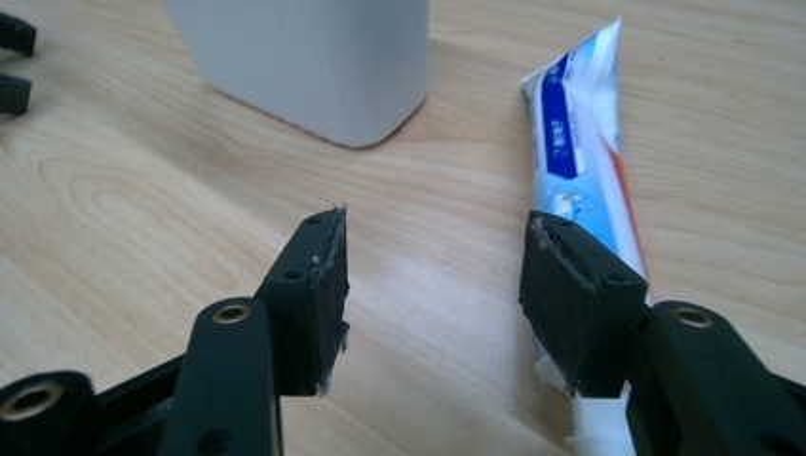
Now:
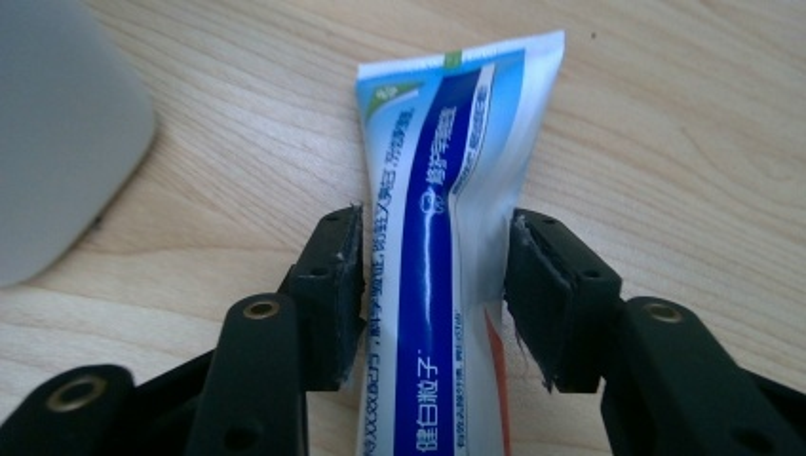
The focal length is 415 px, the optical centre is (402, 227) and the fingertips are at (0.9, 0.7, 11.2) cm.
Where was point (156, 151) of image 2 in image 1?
[424, 104]
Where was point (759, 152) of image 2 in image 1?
[792, 105]
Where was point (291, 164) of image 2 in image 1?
[493, 110]
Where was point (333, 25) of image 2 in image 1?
[507, 59]
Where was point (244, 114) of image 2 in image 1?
[465, 92]
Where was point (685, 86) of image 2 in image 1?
[729, 77]
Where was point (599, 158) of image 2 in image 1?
[673, 108]
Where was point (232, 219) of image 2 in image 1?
[464, 130]
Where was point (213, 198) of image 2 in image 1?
[453, 122]
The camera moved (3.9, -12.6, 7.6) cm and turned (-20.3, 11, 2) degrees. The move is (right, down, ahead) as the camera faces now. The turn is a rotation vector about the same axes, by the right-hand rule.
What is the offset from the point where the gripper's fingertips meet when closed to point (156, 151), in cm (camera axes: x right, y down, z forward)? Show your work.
In image 1: (424, 104)
Lens distortion: small
Without the rotation = (424, 104) rotated by (20.3, -11, -2) degrees = (331, -86)
Parallax in y = -86 − 151 = -237 px
Pixels from centre = -86 − 227 = -313 px
Depth = (focal length × move down − pixels from centre × move ahead) ÷ parallax = (415 × (-12.6) − (-313) × 7.6) ÷ (-237) = (-5229 − (-2378.8)) ÷ (-237) = -2850.2 ÷ (-237) = 12.0 cm
Right of the camera = (x − centre x) × depth ÷ focal length = (156 − 402) × 12.0 ÷ 415 = -7.1 cm
Down from the camera = (y − centre y) × depth ÷ focal length = (151 − 227) × 12.0 ÷ 415 = -2.2 cm
Offset = (right, down, depth) − fingertips = (-7.1, -2.2, 12.0) − (0.9, 0.7, 11.2) = (-8.0, -2.9, 0.8) cm
Is that point where the fingertips would close? no
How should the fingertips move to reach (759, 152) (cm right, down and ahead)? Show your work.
In image 1: (792, 105)
Lens distortion: small
Without the rotation = (792, 105) rotated by (20.3, -11, -2) degrees = (708, -59)
Parallax in y = -59 − 152 = -211 px
Pixels from centre = -59 − 227 = -286 px
Depth = (focal length × move down − pixels from centre × move ahead) ÷ parallax = (415 × (-12.6) − (-286) × 7.6) ÷ (-211) = (-5229 − (-2173.6)) ÷ (-211) = -3055.4 ÷ (-211) = 14.5 cm
Right of the camera = (x − centre x) × depth ÷ focal length = (759 − 402) × 14.5 ÷ 415 = 12.5 cm
Down from the camera = (y − centre y) × depth ÷ focal length = (152 − 227) × 14.5 ÷ 415 = -2.6 cm
Offset = (right, down, depth) − fingertips = (12.5, -2.6, 14.5) − (0.9, 0.7, 11.2) = (11.6, -3.3, 3.3) cm
Is that point where the fingertips would close? no
